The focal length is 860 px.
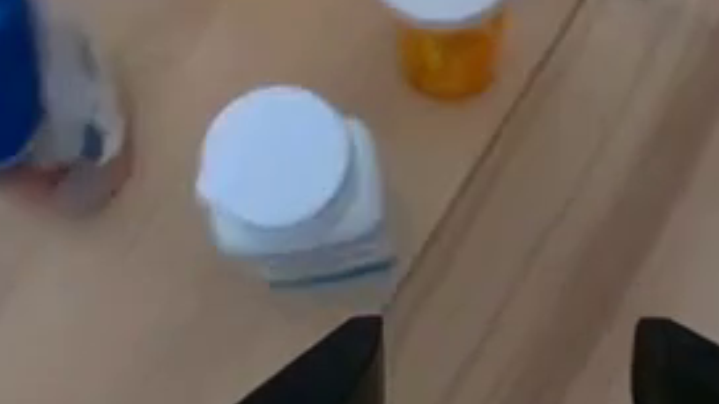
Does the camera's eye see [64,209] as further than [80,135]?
Yes

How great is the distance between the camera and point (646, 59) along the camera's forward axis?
1.516ft

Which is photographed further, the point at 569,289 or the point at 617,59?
the point at 617,59

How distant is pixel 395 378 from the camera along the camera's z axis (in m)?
0.430

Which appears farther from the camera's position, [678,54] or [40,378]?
[678,54]

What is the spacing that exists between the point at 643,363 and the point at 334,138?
0.134 meters

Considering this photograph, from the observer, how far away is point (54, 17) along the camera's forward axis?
27.8 cm

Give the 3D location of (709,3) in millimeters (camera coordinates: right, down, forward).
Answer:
(198, -112, 467)

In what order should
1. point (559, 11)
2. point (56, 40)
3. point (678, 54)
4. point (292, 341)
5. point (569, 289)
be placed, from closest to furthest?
point (56, 40) → point (292, 341) → point (559, 11) → point (569, 289) → point (678, 54)

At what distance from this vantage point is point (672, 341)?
0.308 ft

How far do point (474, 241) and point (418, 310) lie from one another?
46 mm

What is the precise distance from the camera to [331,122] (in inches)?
8.83

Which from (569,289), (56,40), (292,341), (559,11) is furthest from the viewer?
(569,289)

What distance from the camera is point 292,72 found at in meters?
0.324

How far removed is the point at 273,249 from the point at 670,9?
0.337 meters

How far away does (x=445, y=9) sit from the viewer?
0.250 metres

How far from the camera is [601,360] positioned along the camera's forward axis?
41.8cm

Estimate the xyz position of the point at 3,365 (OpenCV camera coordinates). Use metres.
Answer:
(-0.121, 0.056, 0.306)

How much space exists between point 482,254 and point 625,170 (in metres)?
0.089

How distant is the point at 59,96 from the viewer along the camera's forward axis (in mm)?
267

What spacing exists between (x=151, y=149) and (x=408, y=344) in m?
0.176

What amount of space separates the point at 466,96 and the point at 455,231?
148 mm

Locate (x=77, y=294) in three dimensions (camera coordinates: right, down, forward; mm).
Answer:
(-97, 33, 310)
